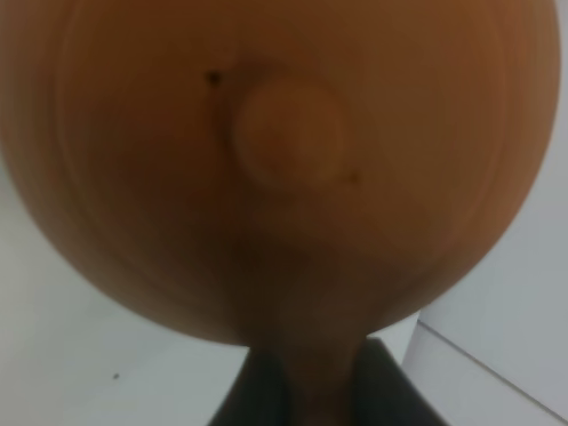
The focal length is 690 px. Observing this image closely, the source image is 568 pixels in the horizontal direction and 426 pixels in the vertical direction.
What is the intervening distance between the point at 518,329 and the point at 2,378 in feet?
1.304

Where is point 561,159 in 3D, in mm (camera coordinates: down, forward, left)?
(-36, 461, -184)

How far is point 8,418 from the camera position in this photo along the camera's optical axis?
0.801ft

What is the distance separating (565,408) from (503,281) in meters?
0.103

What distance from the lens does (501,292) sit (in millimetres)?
523

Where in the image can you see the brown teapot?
(272,125)

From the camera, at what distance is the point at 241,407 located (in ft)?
0.308

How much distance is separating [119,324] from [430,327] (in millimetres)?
367

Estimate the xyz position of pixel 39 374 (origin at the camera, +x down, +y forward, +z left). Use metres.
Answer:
(0.057, 0.245, 0.086)

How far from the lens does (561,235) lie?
47.7 cm

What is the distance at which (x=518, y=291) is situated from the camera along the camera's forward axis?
1.683 ft

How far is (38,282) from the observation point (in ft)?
0.731

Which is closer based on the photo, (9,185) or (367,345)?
(367,345)

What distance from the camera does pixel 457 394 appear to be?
0.578 meters

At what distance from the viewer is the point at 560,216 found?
0.474 metres

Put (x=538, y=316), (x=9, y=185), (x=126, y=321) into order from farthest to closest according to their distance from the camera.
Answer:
1. (x=538, y=316)
2. (x=126, y=321)
3. (x=9, y=185)

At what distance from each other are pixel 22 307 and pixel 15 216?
3.6 cm

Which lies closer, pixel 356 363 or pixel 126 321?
pixel 356 363
